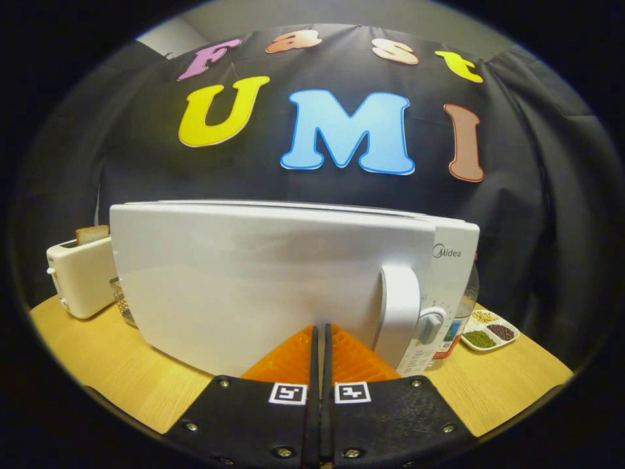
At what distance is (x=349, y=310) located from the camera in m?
0.137

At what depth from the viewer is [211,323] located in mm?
157

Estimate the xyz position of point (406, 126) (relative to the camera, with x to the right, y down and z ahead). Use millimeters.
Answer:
(246, -339, 464)

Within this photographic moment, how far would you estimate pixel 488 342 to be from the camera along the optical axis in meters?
0.233

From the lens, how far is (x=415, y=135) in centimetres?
46.5

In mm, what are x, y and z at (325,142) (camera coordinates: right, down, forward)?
(31, -267, 493)

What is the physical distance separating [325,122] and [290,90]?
0.186 meters

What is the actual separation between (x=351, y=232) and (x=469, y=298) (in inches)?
7.69

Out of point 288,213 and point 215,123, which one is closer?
point 288,213

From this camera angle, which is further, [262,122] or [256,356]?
[262,122]

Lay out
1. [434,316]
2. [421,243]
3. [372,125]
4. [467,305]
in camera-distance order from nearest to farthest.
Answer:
[421,243] → [434,316] → [467,305] → [372,125]

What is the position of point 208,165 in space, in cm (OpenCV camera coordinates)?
(-29.8, -22.6, 53.0)

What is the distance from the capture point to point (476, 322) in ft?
1.005

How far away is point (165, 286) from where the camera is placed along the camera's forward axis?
0.518 ft

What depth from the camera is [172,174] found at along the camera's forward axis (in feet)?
1.771

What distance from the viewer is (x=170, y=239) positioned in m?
0.147

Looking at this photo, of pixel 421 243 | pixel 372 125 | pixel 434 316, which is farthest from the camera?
pixel 372 125

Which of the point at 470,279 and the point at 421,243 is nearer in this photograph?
the point at 421,243

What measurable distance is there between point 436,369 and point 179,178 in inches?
31.37

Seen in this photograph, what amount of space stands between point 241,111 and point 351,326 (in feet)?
2.169

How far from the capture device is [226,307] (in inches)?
5.90

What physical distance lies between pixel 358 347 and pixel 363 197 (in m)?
0.445

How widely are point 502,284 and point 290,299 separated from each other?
0.716 meters
